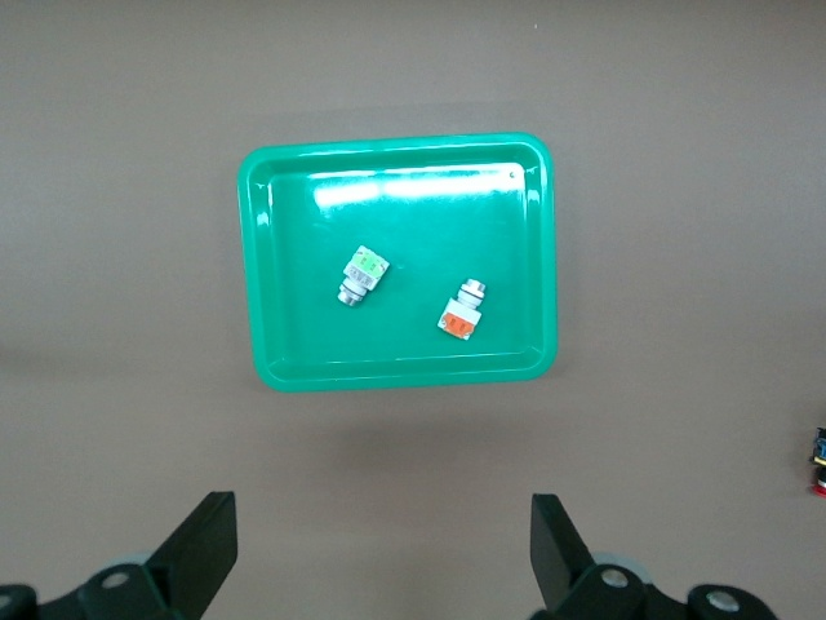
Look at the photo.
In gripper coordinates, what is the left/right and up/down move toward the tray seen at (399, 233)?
Left: 1.0 centimetres; up: 11.9 centimetres
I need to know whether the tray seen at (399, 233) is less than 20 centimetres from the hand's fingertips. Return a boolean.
False
